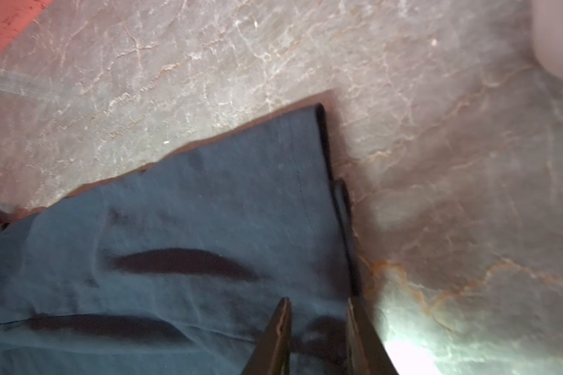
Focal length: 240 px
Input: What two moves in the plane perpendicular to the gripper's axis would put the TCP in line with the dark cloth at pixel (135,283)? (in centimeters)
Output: 13.2 cm to the left, then 6.0 cm down
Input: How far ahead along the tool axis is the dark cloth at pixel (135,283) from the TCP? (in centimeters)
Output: Roughly 6.3 cm
